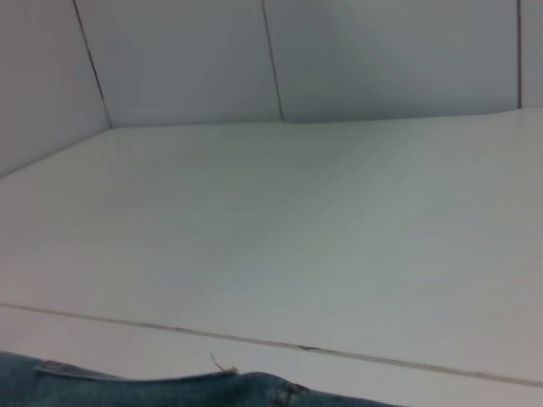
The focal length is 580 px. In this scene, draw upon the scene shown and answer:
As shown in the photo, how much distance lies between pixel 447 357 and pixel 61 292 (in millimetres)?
347

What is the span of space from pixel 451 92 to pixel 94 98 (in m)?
0.630

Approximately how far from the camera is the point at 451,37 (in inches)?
29.28

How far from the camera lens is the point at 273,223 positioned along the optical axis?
22.99 inches

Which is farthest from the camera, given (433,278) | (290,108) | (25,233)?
(290,108)

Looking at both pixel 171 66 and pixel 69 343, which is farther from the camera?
pixel 171 66

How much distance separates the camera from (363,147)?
0.755 metres

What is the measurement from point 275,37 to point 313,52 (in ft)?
0.205

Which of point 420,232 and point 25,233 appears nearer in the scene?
point 420,232

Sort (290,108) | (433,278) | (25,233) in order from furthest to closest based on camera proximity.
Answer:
(290,108) → (25,233) → (433,278)

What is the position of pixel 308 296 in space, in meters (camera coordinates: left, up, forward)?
(-0.028, -0.072, 0.449)

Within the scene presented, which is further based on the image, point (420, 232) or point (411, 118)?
point (411, 118)

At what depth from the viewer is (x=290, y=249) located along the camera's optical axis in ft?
1.726

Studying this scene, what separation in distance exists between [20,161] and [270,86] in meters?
0.419

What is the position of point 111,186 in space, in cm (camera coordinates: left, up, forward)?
(21.3, 2.2, 78.7)

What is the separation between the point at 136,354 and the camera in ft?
1.414

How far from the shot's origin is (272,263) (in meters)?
0.508

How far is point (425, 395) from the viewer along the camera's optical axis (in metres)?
0.332

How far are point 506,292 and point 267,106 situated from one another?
57.9 cm

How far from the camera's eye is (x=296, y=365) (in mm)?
381

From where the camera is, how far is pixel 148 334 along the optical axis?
45.1 centimetres

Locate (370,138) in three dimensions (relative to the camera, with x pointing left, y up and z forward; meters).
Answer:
(-0.134, 0.088, 0.785)

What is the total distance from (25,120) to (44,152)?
6.1 centimetres
